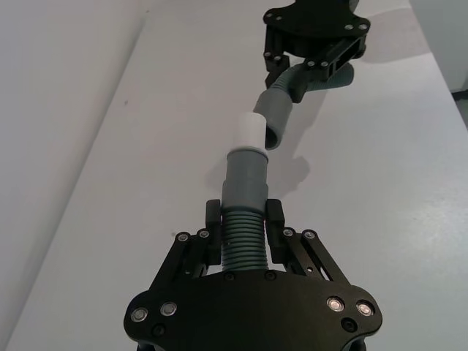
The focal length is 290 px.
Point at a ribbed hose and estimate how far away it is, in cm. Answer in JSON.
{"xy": [244, 251], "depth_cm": 14.4}
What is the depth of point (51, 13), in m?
0.385
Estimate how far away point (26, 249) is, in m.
0.325
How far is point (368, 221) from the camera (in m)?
0.269
